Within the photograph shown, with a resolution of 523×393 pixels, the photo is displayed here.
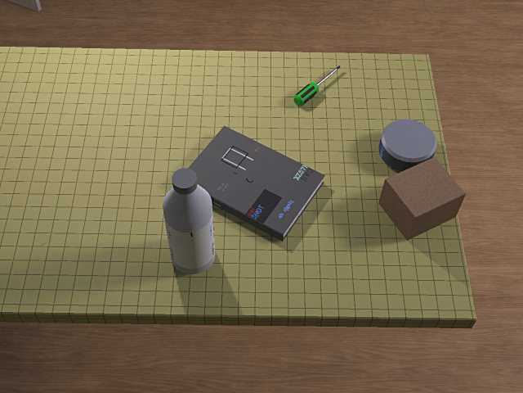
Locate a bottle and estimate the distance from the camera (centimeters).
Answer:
(189, 223), 89.0 centimeters

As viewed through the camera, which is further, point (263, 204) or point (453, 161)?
point (453, 161)

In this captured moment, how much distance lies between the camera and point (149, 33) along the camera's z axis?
2.21m

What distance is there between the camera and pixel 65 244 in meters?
1.02

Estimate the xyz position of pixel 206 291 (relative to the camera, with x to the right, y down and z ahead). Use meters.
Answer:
(-0.075, 0.129, 0.980)

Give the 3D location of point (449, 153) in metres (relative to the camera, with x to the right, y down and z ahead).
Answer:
(0.516, -0.118, 1.971)

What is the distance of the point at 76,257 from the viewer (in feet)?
3.30

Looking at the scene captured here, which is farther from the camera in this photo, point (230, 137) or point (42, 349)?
point (42, 349)

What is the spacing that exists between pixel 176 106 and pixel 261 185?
21.8cm

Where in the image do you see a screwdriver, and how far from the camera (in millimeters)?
[310,90], 1167 millimeters

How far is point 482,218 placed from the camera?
6.075ft

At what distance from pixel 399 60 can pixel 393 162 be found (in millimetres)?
240

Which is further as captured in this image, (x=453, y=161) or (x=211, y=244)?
(x=453, y=161)

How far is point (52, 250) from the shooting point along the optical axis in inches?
39.82

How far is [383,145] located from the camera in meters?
1.09

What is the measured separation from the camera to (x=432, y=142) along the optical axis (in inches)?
42.97

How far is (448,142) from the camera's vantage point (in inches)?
78.50

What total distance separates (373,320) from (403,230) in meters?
0.14

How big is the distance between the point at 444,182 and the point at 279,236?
9.72 inches
